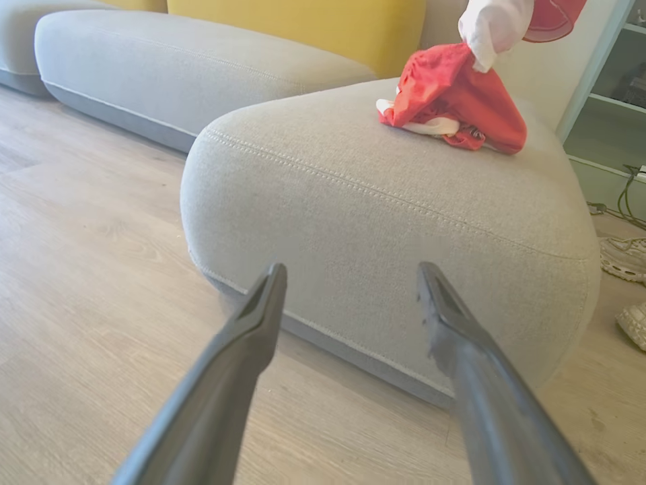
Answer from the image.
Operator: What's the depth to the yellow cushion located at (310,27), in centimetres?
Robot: Looks like 121.9 centimetres.
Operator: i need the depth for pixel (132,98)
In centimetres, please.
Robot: About 107.2 centimetres.
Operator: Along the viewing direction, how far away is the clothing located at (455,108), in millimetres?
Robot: I'd say 408 millimetres.
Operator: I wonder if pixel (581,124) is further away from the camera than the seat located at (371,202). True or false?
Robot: True.
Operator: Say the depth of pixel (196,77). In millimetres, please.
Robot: About 923 millimetres from the camera.
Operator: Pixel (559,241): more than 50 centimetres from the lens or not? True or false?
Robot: False.
